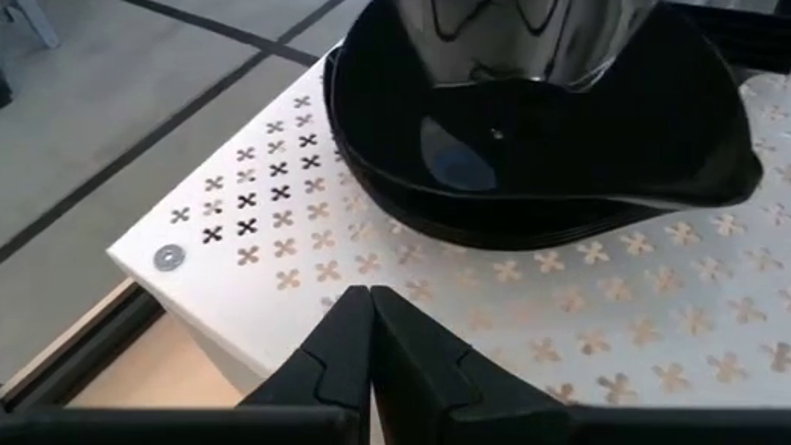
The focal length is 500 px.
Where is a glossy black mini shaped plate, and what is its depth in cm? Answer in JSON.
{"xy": [538, 115], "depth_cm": 13.5}
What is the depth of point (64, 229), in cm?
160.6
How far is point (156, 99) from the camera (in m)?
1.988
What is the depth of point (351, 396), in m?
0.061
